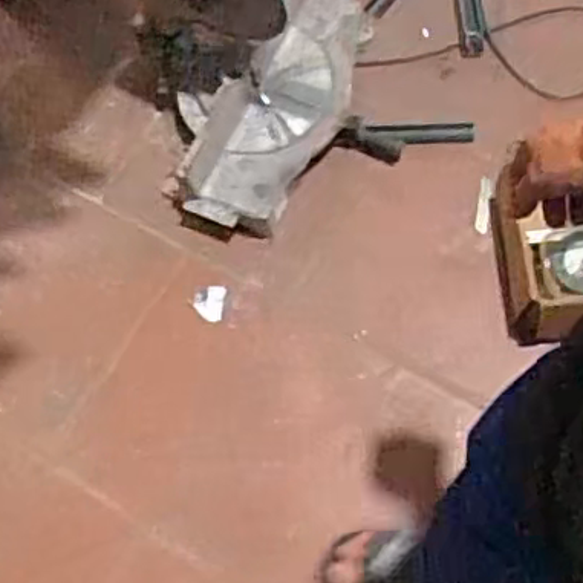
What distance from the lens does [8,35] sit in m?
1.795

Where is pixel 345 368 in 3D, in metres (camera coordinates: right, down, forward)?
(0.086, 0.119, 1.458)

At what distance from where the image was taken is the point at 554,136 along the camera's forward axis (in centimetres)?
70.6

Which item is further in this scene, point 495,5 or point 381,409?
point 495,5

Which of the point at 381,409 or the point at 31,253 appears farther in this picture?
the point at 31,253

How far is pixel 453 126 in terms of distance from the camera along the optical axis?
1555 mm

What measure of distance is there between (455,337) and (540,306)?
7.16 inches

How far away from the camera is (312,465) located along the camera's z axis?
1429 mm

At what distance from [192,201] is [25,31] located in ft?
2.011

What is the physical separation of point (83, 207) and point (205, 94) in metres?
0.293

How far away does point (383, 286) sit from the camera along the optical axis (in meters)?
1.497

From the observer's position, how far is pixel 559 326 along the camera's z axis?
1.364m

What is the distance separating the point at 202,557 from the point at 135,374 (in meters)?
0.301

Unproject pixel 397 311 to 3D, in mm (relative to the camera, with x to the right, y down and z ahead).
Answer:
(173, 31, 1488)

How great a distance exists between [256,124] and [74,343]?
47.4 centimetres

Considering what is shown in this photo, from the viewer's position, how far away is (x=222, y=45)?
4.975 ft

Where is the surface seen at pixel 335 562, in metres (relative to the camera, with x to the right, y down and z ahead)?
(0.062, 0.370, 1.301)

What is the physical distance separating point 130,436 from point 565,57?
1001 mm

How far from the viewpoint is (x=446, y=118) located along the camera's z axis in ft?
5.111

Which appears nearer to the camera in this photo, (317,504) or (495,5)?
(317,504)

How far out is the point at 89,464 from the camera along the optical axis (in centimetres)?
147.4
